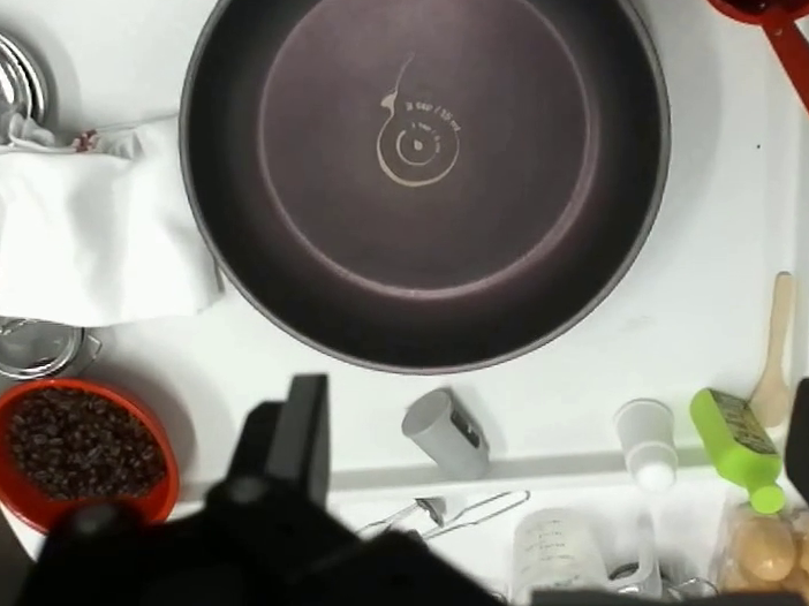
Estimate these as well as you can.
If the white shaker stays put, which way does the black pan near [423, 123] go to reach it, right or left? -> Right
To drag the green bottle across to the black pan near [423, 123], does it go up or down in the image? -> Up
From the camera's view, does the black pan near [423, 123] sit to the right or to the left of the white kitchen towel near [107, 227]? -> Right
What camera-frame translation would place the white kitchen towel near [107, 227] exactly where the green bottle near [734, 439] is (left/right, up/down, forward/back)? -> 433 millimeters right, then 146 millimeters down, then 24 millimeters back
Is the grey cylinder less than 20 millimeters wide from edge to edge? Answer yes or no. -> No
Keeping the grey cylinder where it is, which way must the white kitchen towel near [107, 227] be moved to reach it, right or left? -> Right
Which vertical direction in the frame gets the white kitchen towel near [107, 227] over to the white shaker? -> Down
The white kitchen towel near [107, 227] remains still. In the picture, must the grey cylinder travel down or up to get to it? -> Up
